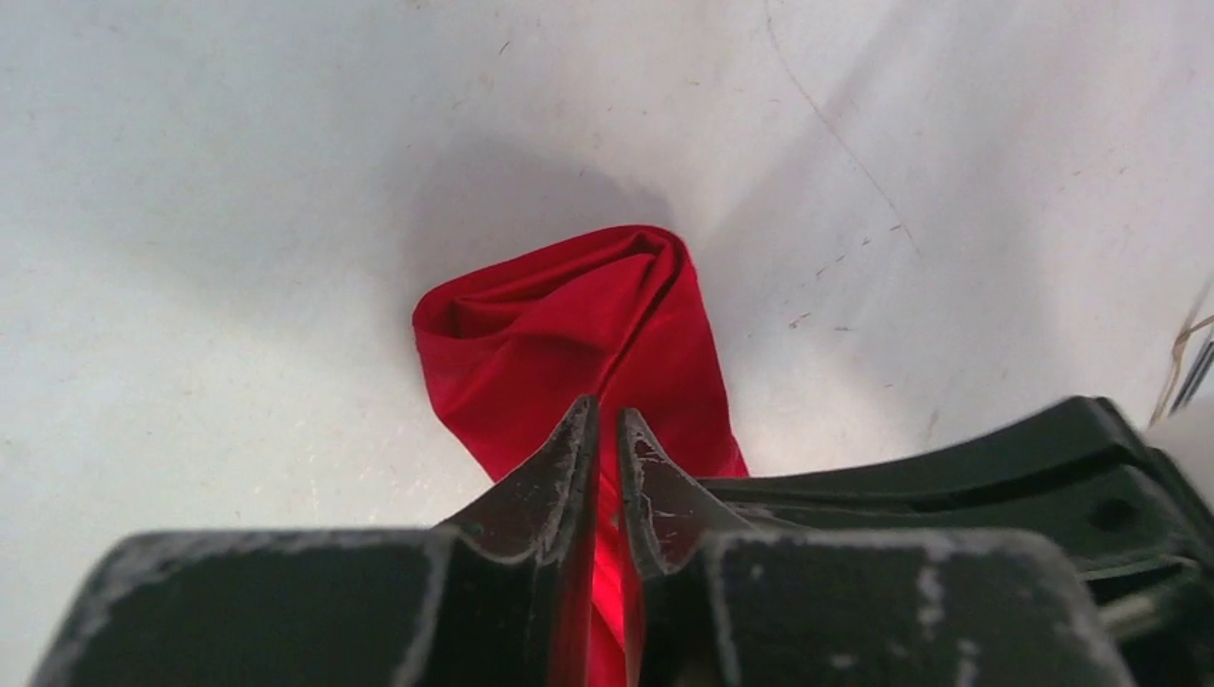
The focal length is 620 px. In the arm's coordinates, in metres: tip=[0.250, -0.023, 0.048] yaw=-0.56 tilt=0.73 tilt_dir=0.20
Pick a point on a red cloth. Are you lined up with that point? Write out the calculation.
Red cloth: pixel (574, 321)
Spot straight below the gripper: (570, 393)
Offset right in the image ≈ 0.004 m
Offset up in the image ≈ 0.019 m
Image right, in the arm's axes = (cos(yaw), sin(yaw)) = (cos(-0.56), sin(-0.56)) = (0.847, -0.531)
Image up, in the arm's axes = (-sin(yaw), cos(yaw)) = (0.531, 0.847)
Move = offset right × image right + offset up × image up = 0.004 × (0.847, -0.531) + 0.019 × (0.531, 0.847) = (0.013, 0.014) m
New position = tip + move = (0.250, -0.023) + (0.013, 0.014) = (0.263, -0.009) m
Length of the move = √(0.013² + 0.014²) = 0.019 m
Lined up (within 0.02 m)? 0.019 < 0.02, so yes
